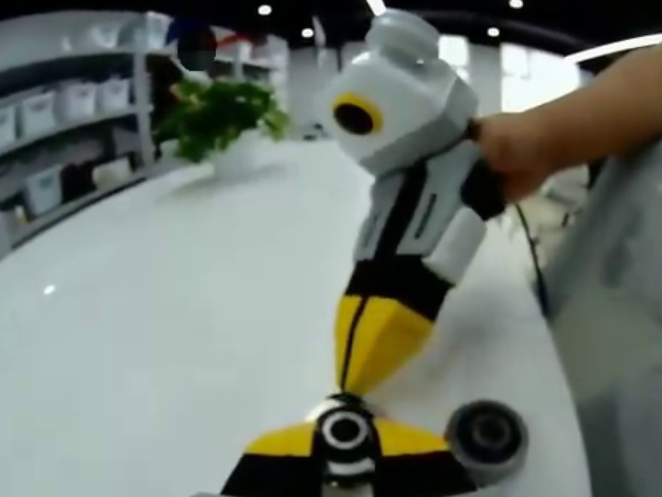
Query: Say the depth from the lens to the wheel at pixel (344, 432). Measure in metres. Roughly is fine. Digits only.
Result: 0.11
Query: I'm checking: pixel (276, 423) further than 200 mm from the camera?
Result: no
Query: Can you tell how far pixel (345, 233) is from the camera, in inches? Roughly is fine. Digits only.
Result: 14
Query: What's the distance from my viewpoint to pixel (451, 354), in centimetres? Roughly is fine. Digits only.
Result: 17
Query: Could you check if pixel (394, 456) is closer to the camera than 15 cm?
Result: yes
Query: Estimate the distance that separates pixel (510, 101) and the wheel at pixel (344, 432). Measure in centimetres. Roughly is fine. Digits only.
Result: 534
